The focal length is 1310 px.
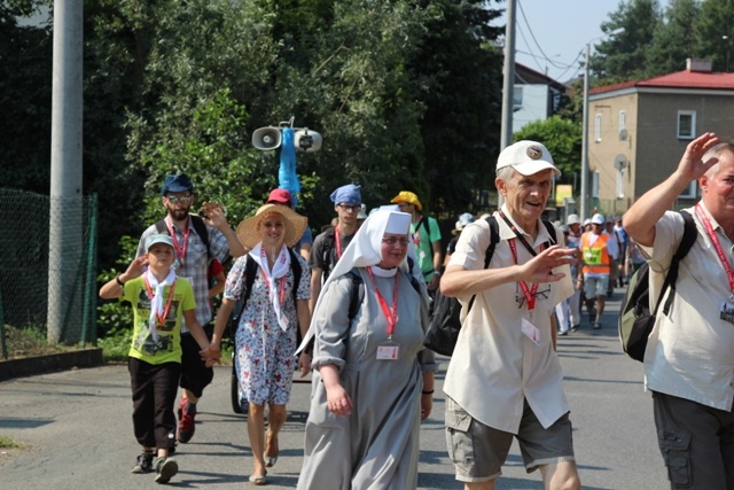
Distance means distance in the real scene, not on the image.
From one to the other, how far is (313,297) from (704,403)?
5.78 m

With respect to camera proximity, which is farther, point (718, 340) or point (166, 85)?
point (166, 85)

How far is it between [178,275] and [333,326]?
3.25 m

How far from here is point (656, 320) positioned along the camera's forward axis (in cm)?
543

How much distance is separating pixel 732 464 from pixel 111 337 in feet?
42.2

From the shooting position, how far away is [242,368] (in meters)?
8.77

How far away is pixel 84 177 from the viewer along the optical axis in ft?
78.3

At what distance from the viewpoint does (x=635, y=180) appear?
228 ft

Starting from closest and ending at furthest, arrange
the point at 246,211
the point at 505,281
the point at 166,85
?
the point at 505,281
the point at 246,211
the point at 166,85

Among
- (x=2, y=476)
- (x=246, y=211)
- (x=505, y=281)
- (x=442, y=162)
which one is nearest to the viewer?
(x=505, y=281)

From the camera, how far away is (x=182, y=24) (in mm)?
22797

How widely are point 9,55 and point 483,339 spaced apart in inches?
776

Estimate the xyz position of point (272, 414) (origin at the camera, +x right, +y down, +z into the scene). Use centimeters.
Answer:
(-64, 114, 881)

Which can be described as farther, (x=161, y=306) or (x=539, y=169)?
(x=161, y=306)

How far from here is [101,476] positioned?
8.69m

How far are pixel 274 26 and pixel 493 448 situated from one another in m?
21.5

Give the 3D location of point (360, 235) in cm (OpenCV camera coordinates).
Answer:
(-3, -4, 641)

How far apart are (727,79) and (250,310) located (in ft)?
224

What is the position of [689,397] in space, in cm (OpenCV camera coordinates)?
(130, 62, 528)

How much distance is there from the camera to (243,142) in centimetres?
2236

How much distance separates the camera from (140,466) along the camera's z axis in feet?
28.9

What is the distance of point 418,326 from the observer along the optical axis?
6.41 metres

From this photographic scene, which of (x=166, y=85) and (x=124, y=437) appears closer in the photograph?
(x=124, y=437)
